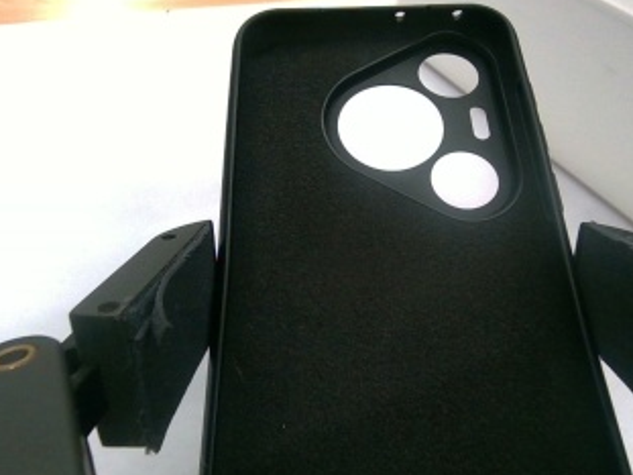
<question>Is pixel (66, 276) further away from the camera than the case seen at (385, 302)?</question>
<answer>Yes.</answer>
<question>Is pixel (583, 451) further away from the camera than pixel (505, 145)?</question>
<answer>No.</answer>
<question>Is pixel (448, 149) further away from the camera than pixel (72, 196)?</question>
<answer>No.</answer>
<question>So how far is the case seen at (385, 302) from pixel (66, 276)? (in meters)</question>
<answer>0.149 m.</answer>
<question>How far into the scene is pixel (574, 331), counting from the camera? (in meters)</question>
<answer>0.083 m.</answer>
